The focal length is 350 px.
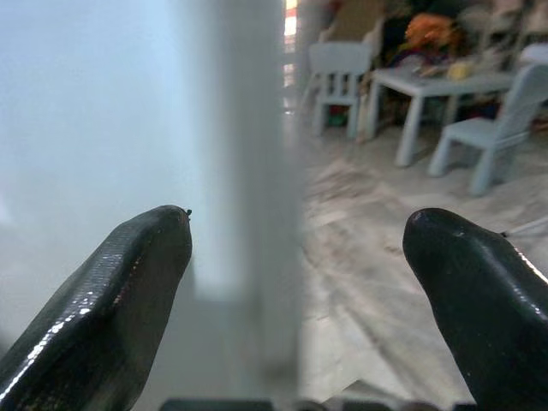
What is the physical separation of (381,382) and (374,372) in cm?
2.6

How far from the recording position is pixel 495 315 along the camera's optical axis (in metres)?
0.07

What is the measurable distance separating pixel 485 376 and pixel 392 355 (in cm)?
95.9

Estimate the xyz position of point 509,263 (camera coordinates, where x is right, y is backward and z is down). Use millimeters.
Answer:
(46, -68, 11)

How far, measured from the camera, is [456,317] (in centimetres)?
7.9

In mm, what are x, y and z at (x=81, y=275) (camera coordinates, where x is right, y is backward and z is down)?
(-40, -70, 14)

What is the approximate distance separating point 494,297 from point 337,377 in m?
0.92

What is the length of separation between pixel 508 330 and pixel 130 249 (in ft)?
0.24

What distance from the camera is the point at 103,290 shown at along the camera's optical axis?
6.1 cm

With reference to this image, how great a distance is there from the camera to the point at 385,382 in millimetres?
875

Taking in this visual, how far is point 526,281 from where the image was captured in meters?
0.07

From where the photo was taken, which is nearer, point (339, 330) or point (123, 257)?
point (123, 257)

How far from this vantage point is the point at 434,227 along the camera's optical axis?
0.285 feet

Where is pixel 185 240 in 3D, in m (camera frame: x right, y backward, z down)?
(-0.025, -0.094, 0.009)

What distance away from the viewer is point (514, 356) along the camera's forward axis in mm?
63

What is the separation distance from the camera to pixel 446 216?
0.290 ft

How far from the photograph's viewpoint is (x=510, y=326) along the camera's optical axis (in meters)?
0.06

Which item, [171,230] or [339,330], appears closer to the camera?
[171,230]

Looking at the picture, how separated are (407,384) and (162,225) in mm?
974

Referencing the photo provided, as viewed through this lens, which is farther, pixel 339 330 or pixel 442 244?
pixel 339 330
